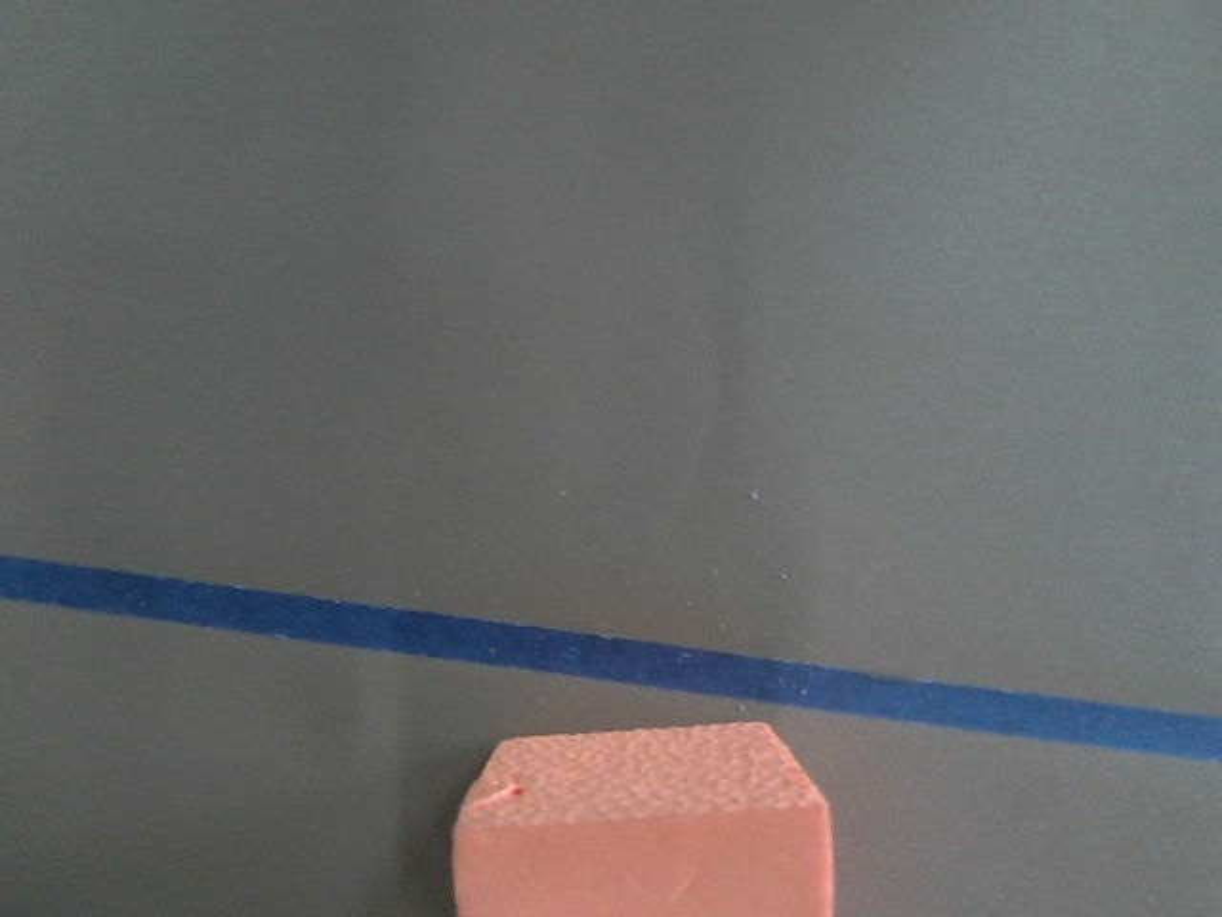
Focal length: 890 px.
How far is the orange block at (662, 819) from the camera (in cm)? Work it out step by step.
Actual size ≈ 5.8 cm
Edges: (459, 819), (829, 819)
Size in pixels = 829 − 459 = 370 px
Depth = focal length × actual size / size in pixels = 890 × 5.8 / 370 = 14.0 cm
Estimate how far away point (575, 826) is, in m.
0.137
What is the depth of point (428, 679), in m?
0.197
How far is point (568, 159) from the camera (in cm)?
20.8
